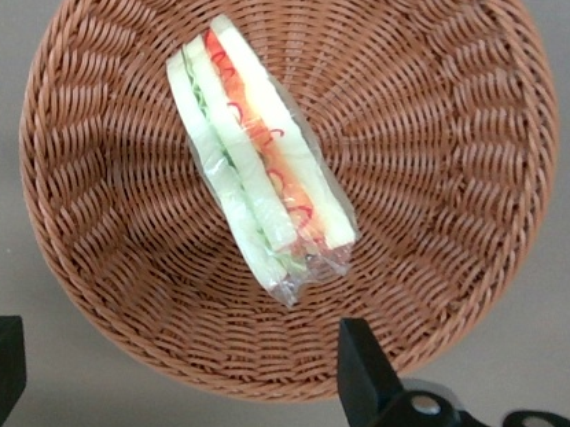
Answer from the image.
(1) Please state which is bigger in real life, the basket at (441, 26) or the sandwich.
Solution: the basket
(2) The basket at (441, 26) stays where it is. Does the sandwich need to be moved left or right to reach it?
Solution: right
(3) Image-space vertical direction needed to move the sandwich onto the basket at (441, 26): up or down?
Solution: up
